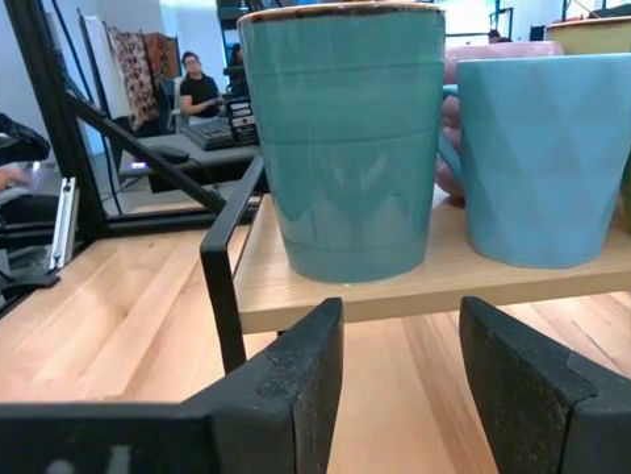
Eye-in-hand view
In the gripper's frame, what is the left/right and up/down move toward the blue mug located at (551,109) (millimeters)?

70 millimeters right, 43 millimeters up

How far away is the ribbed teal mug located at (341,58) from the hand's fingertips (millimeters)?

106 millimeters

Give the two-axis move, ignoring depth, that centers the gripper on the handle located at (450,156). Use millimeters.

39 millimeters right, 13 millimeters up

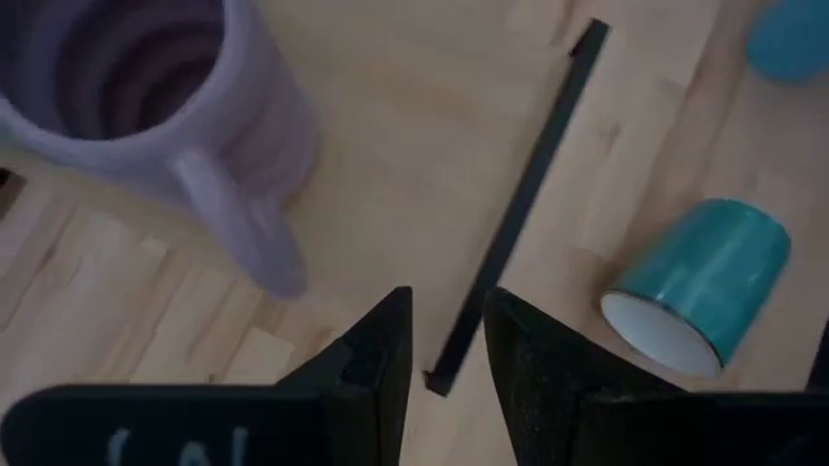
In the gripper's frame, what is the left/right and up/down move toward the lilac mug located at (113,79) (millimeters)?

136 millimeters left, 58 millimeters up

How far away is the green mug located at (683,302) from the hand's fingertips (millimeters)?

250 millimeters

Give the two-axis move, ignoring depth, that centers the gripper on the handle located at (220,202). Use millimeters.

73 millimeters left, 20 millimeters up

